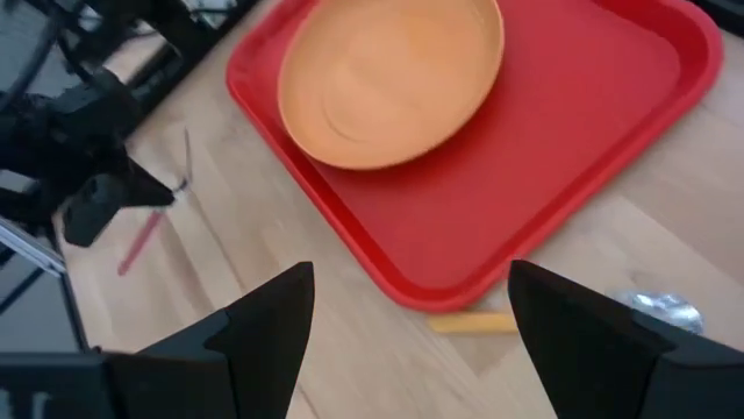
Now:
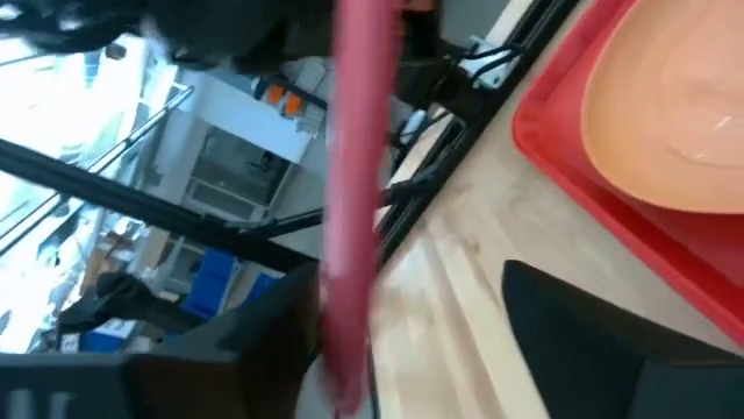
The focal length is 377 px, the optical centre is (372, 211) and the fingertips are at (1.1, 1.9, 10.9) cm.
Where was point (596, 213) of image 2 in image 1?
[283, 158]
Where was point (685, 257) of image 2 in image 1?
[337, 204]
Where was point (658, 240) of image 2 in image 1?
[321, 187]
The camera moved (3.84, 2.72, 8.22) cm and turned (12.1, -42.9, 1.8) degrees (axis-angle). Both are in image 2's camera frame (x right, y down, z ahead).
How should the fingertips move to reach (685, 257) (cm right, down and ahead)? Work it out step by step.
Match in image 1: (337, 204)
Lens distortion: small, but the shift is too small to rely on once the turn is undone
Estimated depth ≈ 23.8 cm
Right of the camera ≈ 20.1 cm
Down from the camera ≈ 2.9 cm
Offset = (right, down, depth) − fingertips = (20.1, 2.9, 23.8) − (1.1, 1.9, 10.9) = (19.0, 1.0, 12.9) cm
Between the fingers? no
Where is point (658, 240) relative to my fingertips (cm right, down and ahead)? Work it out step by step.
Match in image 1: (321, 187)
Lens distortion: small, but the shift is too small to rely on once the turn is undone
Estimated depth ≈ 25.4 cm
Right of the camera ≈ 19.6 cm
Down from the camera ≈ 1.9 cm
Offset = (right, down, depth) − fingertips = (19.6, 1.9, 25.4) − (1.1, 1.9, 10.9) = (18.5, 0.0, 14.5) cm
Between the fingers? no
